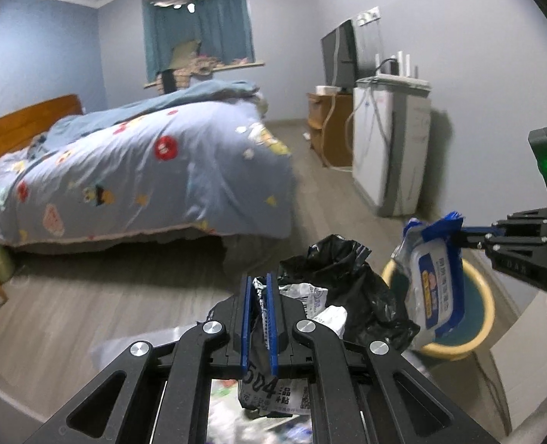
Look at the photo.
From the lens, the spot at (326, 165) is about 1596 millimetres away.
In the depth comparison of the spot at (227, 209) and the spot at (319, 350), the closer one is the spot at (319, 350).
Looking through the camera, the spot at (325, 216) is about 1075 millimetres away.
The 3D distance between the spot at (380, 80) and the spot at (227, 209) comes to 803 millimetres.
